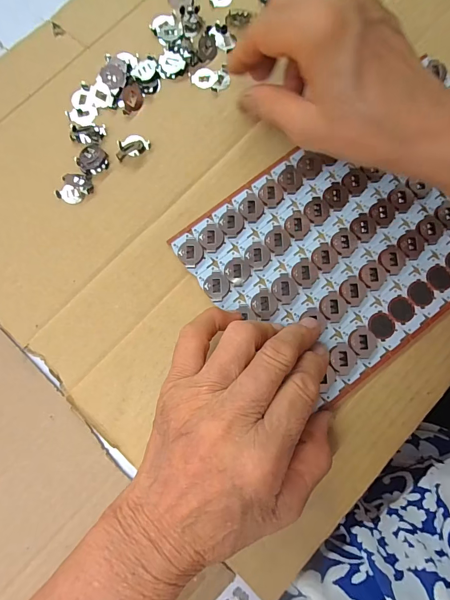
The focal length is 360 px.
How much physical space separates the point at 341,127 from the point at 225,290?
118 mm

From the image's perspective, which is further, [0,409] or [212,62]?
[212,62]

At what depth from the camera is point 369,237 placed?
0.251 m

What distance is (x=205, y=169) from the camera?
26.4cm

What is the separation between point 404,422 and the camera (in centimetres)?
23.4

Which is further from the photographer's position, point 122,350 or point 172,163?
point 172,163

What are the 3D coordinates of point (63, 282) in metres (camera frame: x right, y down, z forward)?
(-0.112, -0.013, 0.247)

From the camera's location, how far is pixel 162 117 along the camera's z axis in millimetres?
272

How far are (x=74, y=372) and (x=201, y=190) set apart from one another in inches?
6.09

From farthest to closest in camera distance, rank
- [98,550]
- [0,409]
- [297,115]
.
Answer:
[0,409], [297,115], [98,550]

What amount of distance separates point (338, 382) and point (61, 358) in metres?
0.186

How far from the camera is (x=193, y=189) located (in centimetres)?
26.2

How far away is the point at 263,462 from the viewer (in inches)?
6.31

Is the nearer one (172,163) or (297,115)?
(297,115)

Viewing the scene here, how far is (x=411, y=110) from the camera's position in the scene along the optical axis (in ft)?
0.597

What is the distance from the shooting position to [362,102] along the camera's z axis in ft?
0.603

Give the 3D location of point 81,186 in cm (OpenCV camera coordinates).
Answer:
(-10.4, -8.2, 25.9)

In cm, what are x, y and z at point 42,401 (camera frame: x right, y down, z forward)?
(-12.0, 6.7, 23.4)

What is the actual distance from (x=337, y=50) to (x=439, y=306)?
17.1 centimetres

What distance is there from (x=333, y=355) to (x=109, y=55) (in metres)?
0.279

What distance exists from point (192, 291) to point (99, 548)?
0.505 feet

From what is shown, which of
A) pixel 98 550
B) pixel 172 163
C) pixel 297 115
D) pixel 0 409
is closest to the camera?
pixel 98 550

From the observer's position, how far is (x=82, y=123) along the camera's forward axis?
269 mm
